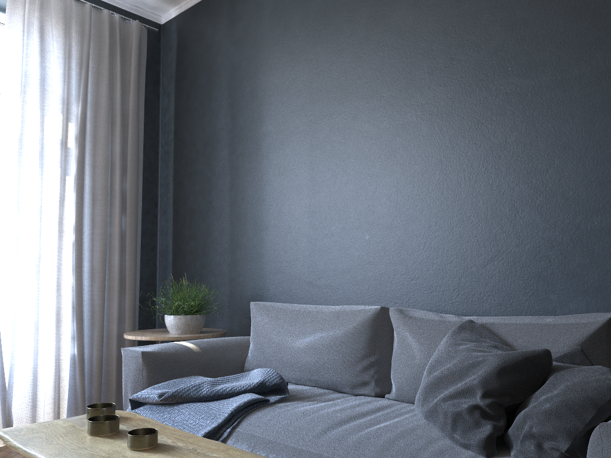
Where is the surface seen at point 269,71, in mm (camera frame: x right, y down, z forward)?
(-221, -1030, 3290)

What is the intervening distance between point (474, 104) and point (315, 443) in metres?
1.59

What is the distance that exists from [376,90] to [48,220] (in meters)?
2.12

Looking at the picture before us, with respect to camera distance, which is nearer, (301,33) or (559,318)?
(559,318)

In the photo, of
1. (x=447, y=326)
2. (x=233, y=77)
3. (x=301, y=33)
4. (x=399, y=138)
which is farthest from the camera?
(x=233, y=77)

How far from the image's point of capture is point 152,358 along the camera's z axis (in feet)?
8.08

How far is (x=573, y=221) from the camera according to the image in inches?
80.5

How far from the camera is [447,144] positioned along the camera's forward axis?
2.43 metres

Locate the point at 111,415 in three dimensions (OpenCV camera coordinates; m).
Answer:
(-0.47, 0.44, 1.29)

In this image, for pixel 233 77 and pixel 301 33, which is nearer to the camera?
pixel 301 33

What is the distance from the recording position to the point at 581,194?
203cm

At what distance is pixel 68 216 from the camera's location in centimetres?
334

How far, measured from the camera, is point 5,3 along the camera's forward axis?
11.3 ft

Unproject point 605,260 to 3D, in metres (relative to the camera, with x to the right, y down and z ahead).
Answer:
(1.11, 0.08, 1.96)

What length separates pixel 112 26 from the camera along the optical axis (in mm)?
3694

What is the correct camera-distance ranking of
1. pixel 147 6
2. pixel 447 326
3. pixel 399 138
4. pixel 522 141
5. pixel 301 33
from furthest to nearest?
pixel 147 6, pixel 301 33, pixel 399 138, pixel 522 141, pixel 447 326

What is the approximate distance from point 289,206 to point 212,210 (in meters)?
0.74

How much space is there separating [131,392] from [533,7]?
243 cm

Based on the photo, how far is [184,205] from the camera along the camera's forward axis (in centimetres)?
384

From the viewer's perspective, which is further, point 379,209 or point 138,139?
point 138,139

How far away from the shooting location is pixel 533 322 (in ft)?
6.09

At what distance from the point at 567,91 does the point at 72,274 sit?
295cm

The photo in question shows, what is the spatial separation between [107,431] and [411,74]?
6.85 ft
